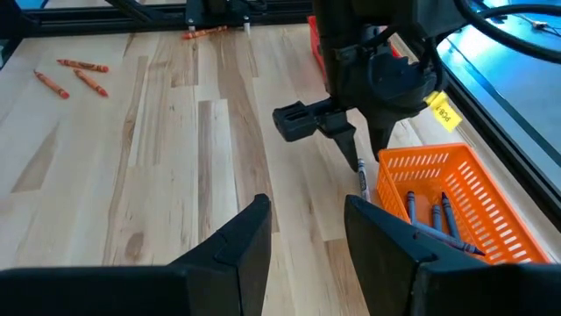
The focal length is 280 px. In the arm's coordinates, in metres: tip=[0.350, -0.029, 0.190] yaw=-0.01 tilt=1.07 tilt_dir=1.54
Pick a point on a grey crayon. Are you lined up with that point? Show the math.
Grey crayon: at (365, 189)
Going straight down, the gripper lands: below the image
Offset right in the image ≈ 0.093 m
Offset up in the image ≈ 0.140 m
Image right, in the arm's axes = (cos(yaw), sin(yaw)) = (cos(-0.01), sin(-0.01)) = (1.000, -0.010)
Image up, in the arm's axes = (-sin(yaw), cos(yaw)) = (0.010, 1.000)
Move = offset right × image right + offset up × image up = 0.093 × (1.000, -0.010) + 0.140 × (0.010, 1.000) = (0.094, 0.139) m
New position = tip + move = (0.350, -0.029) + (0.094, 0.139) = (0.444, 0.110) m
Distance to move = √(0.094² + 0.139²) = 0.168 m
Lined up (within 0.02 m)? 0.168 ≥ 0.02, so no
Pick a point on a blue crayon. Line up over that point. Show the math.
Blue crayon: at (454, 232)
Going straight down, the gripper lands: below the image
Offset right in the image ≈ 0.180 m
Offset up in the image ≈ 0.082 m
Image right, in the arm's axes = (cos(yaw), sin(yaw)) = (cos(-0.01), sin(-0.01)) = (1.000, -0.010)
Image up, in the arm's axes = (-sin(yaw), cos(yaw)) = (0.010, 1.000)
Move = offset right × image right + offset up × image up = 0.180 × (1.000, -0.010) + 0.082 × (0.010, 1.000) = (0.181, 0.080) m
New position = tip + move = (0.350, -0.029) + (0.181, 0.080) = (0.531, 0.051) m
Distance to move = √(0.181² + 0.080²) = 0.198 m
Lined up to begin with (within 0.02 m)? 0.198 ≥ 0.02, so no
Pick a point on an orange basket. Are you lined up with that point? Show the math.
Orange basket: at (429, 170)
Going straight down, the gripper lands: below the image
Offset right in the image ≈ 0.170 m
Offset up in the image ≈ 0.156 m
Image right, in the arm's axes = (cos(yaw), sin(yaw)) = (cos(-0.01), sin(-0.01)) = (1.000, -0.010)
Image up, in the arm's axes = (-sin(yaw), cos(yaw)) = (0.010, 1.000)
Move = offset right × image right + offset up × image up = 0.170 × (1.000, -0.010) + 0.156 × (0.010, 1.000) = (0.172, 0.154) m
New position = tip + move = (0.350, -0.029) + (0.172, 0.154) = (0.522, 0.125) m
Distance to move = √(0.172² + 0.154²) = 0.231 m
Lined up (within 0.02 m)? 0.231 ≥ 0.02, so no
